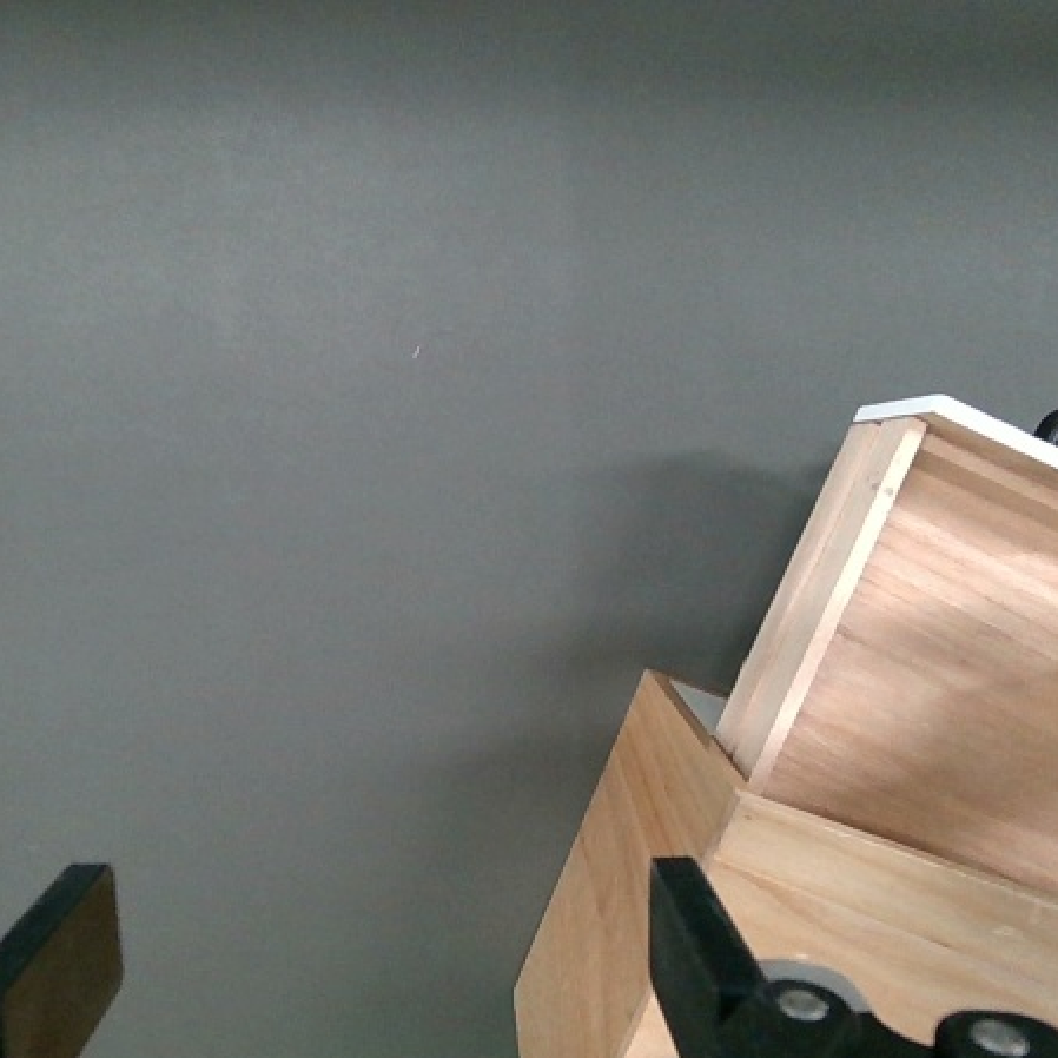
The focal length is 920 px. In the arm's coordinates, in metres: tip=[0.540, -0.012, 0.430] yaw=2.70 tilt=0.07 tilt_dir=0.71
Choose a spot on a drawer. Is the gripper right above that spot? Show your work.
Drawer: at (957, 684)
Spot straight below the gripper: (449, 567)
Offset right in the image ≈ 0.278 m
Offset up in the image ≈ -0.054 m
Image right, in the arm's axes = (cos(yaw), sin(yaw)) = (cos(2.70), sin(2.70)) = (-0.904, 0.427)
Image up, in the arm's axes = (-sin(yaw), cos(yaw)) = (-0.427, -0.904)
Move = offset right × image right + offset up × image up = 0.278 × (-0.904, 0.427) + (-0.054) × (-0.427, -0.904) = (-0.228, 0.168) m
Target = tip + move = (0.540, -0.012) + (-0.228, 0.168) = (0.312, 0.156) m
Length of the move = √((-0.228)² + 0.168²) = 0.283 m
Lined up (within 0.02 m)? 0.283 ≥ 0.02, so no
